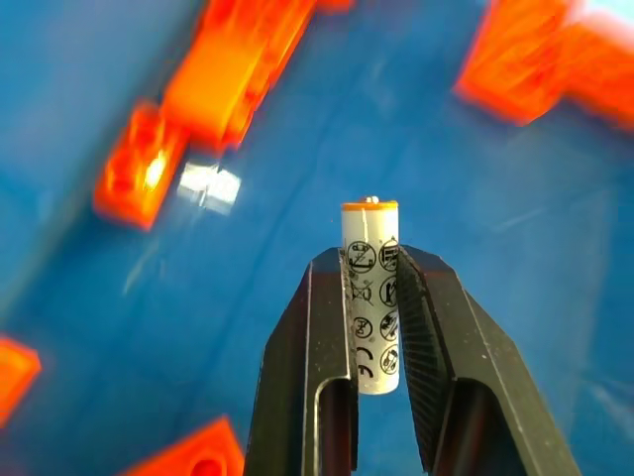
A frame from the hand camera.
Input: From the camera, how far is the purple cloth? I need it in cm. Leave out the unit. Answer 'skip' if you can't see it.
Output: skip
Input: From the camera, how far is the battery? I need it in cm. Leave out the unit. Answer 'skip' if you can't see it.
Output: 9.6
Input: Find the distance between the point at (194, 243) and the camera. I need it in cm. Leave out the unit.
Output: 12.7
